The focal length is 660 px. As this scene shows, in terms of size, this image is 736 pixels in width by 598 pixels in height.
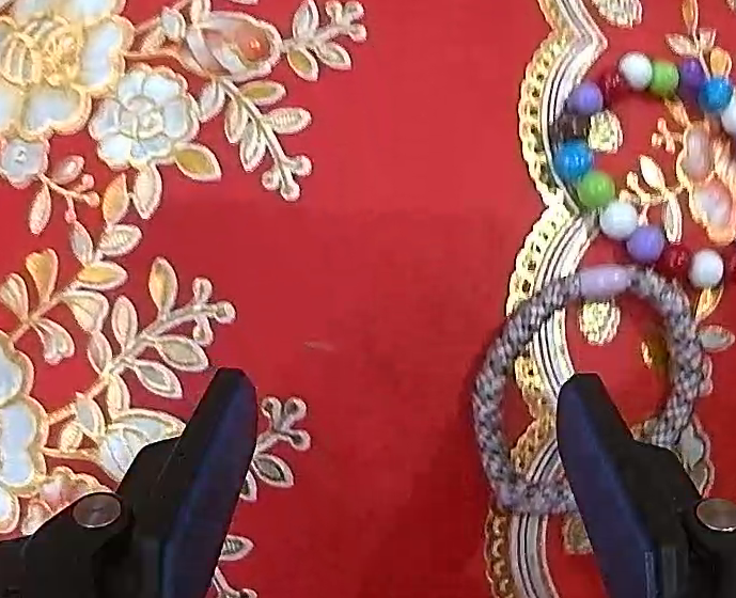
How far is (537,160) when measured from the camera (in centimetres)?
16.0

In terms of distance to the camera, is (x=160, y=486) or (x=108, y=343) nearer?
(x=160, y=486)

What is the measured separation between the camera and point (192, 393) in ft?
0.487

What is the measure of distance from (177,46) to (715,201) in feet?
0.497

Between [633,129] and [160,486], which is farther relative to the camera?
[633,129]

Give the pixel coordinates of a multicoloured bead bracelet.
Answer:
[673, 174]

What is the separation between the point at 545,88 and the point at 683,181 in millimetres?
46

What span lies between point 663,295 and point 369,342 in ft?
0.233

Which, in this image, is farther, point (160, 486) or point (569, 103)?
point (569, 103)

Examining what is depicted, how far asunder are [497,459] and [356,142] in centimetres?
8.3

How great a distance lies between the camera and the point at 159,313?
0.151 metres

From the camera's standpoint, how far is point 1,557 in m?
0.078

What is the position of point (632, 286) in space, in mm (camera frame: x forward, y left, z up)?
(147, -62, 2)

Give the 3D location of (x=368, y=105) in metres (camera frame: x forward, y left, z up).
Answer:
(0.161, 0.000, 0.049)

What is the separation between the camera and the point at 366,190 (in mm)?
157

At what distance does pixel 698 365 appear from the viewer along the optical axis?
14.8cm

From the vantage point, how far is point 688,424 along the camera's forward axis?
0.151 meters

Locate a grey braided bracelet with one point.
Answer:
(492, 399)

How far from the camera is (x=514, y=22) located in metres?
0.166
